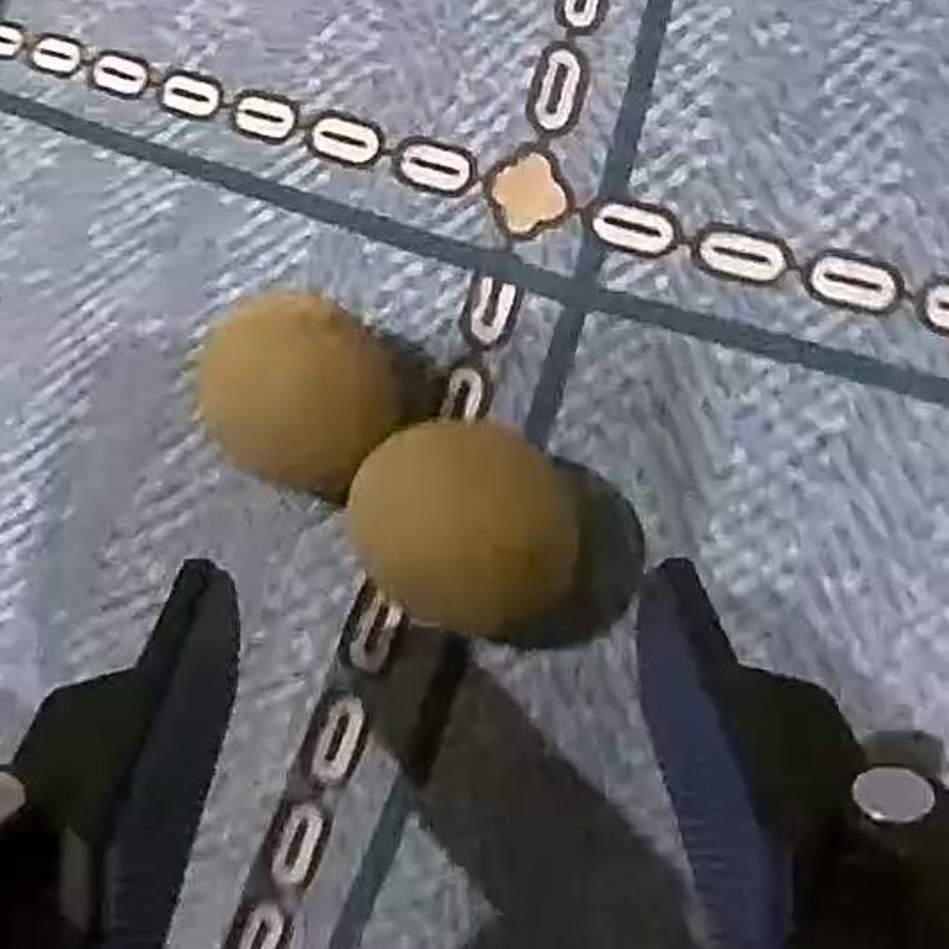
The real width of the brownish round fruit at (463, 519) is roughly 27mm.
By my estimate, the brownish round fruit at (463, 519) is 126mm from the camera.
